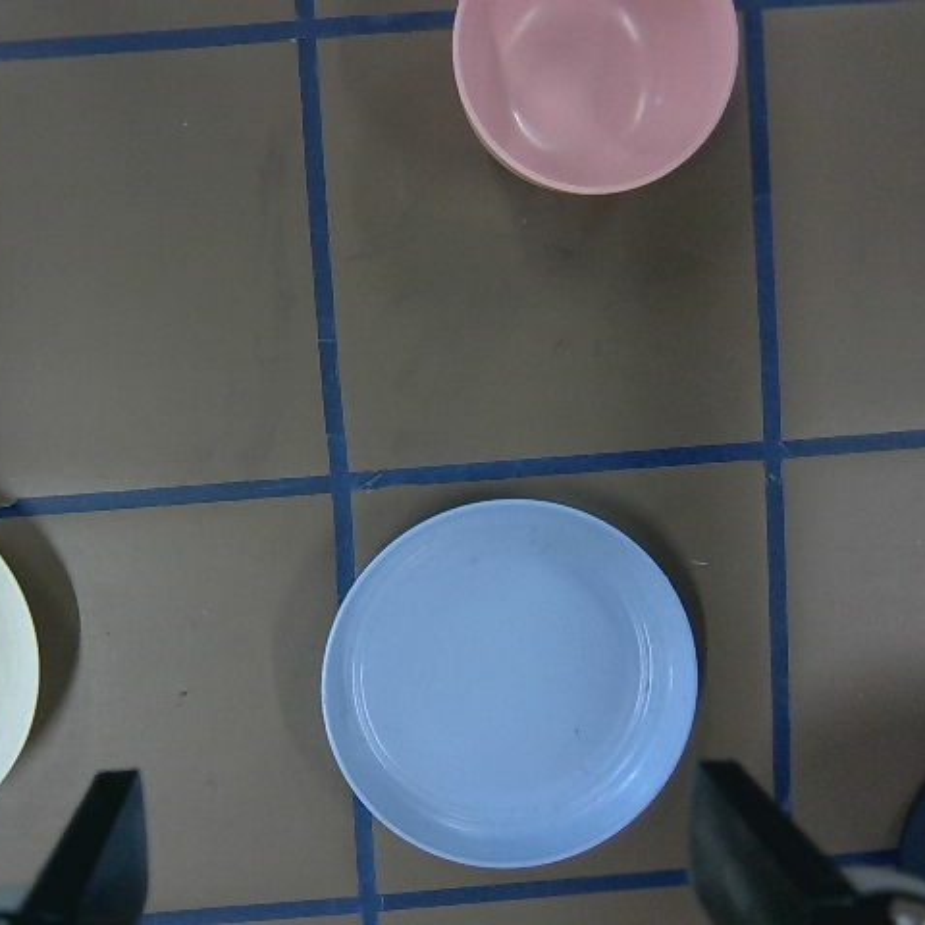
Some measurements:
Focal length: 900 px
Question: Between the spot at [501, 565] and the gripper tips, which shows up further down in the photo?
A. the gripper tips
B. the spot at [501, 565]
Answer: A. the gripper tips

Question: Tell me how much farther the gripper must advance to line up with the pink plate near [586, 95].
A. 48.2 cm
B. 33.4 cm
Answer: B. 33.4 cm

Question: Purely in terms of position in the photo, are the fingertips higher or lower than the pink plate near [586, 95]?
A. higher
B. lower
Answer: B. lower

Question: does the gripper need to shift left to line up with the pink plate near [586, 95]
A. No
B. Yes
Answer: A. No

